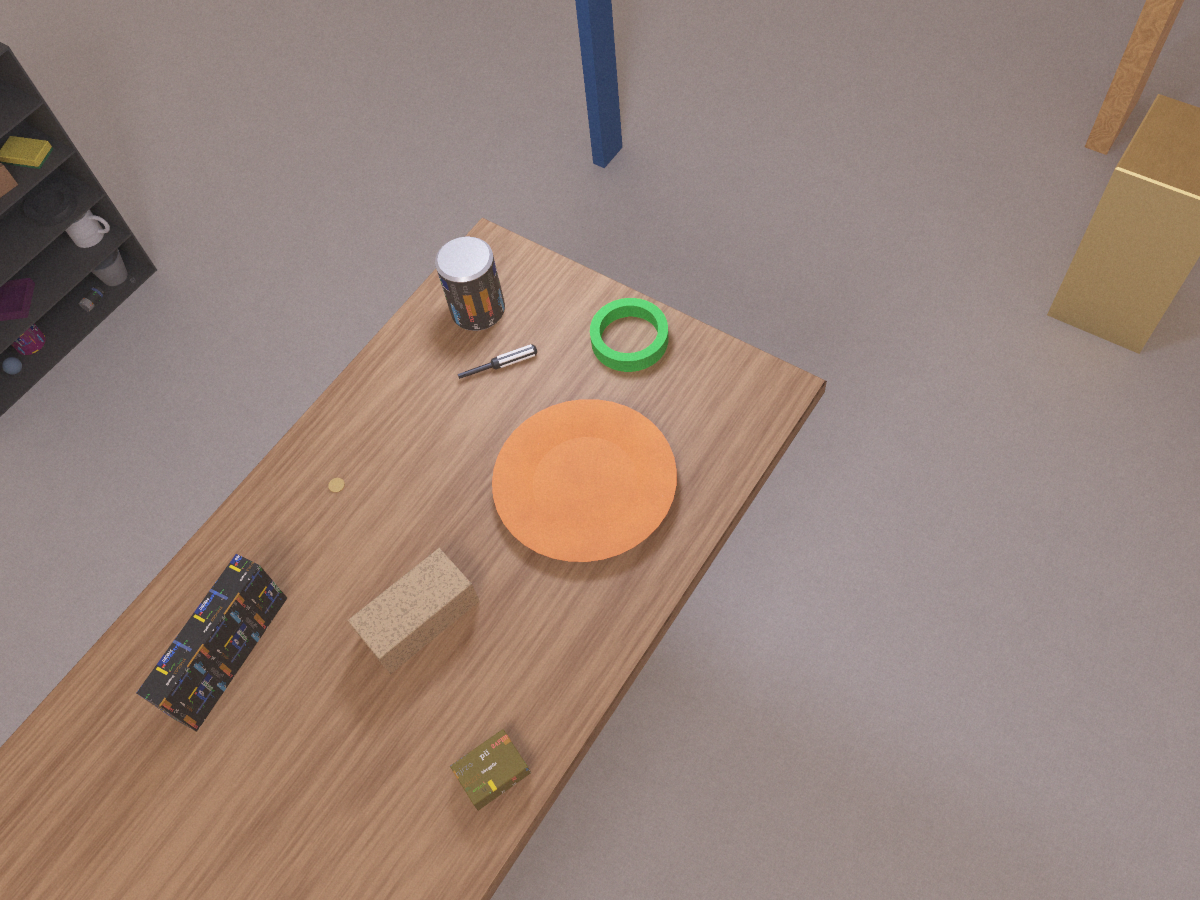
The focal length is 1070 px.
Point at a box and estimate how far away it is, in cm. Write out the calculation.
Position in the image: (414, 610)
Edges: (368, 647), (461, 572)
Span in pixels = sqrt((461 - 368)^2 + (647 - 572)^2) = 119 px
Actual span ≈ 12.9 cm
Distance from the camera = focal length * actual span / span in pixels = 1070 * 12.9 / 119 = 116.0 cm
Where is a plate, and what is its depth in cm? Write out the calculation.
Position in the image: (584, 480)
Edges: (492, 480), (676, 480)
Span in pixels = 676 - 492 = 184 px
Actual span ≈ 22.2 cm
Distance from the camera = focal length * actual span / span in pixels = 1070 * 22.2 / 184 = 129.1 cm
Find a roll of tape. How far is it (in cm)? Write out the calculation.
Position in the image: (633, 358)
Edges: (590, 335), (667, 335)
Span in pixels = 667 - 590 = 77 px
Actual span ≈ 9.9 cm
Distance from the camera = focal length * actual span / span in pixels = 1070 * 9.9 / 77 = 137.6 cm
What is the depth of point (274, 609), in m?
1.235
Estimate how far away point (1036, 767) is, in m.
2.006
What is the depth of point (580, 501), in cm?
128.4
